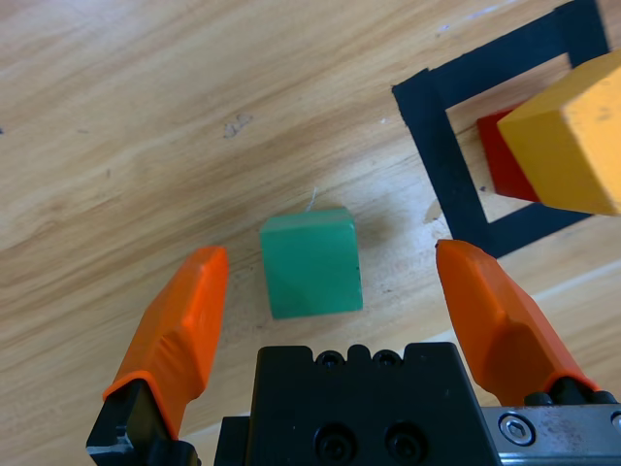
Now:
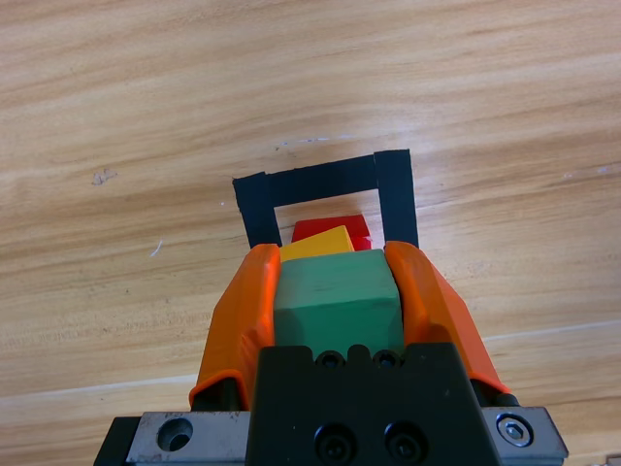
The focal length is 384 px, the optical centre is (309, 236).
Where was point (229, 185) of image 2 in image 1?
[388, 96]
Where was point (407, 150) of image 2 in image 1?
out of view
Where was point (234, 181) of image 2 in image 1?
[393, 88]
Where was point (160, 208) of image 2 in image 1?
[309, 146]
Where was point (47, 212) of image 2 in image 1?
[173, 188]
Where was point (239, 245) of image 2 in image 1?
[410, 168]
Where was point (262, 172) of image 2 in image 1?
[425, 69]
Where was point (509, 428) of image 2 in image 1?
on the gripper
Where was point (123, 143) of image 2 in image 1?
[256, 76]
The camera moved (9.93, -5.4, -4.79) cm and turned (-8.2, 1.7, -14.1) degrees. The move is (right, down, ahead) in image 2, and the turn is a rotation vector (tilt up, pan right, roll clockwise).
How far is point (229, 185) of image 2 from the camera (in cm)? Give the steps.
Match in image 1: (388, 96)
Lens distortion: small
Corrected for the turn = (388, 96) rotated by (8.2, -1.7, 14.1) degrees = (421, 56)
Disparity in x = 421 − 229 = 192 px
Pixels from centre = 421 − 309 = 112 px
Depth = (focal length × move right − pixels from centre × move ahead) / disparity = (384 × 9.93 − 112 × (-4.79)) / 192 = (3813.12 − (-536.48)) / 192 = 4349.6 / 192 = 22.7 cm
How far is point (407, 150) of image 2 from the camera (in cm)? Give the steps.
Match in image 1: out of view, so can't triangulate
Depth by eye ≈ 21.4 cm
